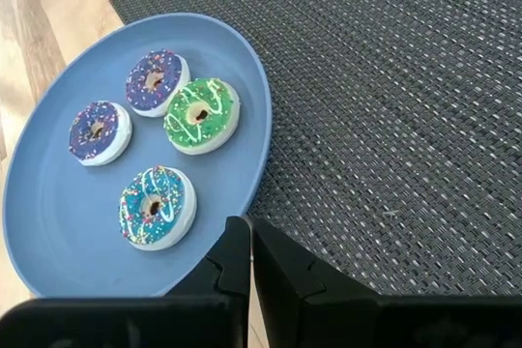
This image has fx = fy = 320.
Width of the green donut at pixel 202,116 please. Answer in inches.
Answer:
1.9 inches
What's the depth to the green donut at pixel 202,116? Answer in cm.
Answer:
18.9 centimeters
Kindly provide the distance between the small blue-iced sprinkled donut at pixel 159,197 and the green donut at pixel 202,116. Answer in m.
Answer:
0.055 meters
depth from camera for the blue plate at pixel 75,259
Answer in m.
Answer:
0.196 meters
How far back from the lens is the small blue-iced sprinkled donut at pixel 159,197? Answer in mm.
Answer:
178 millimeters
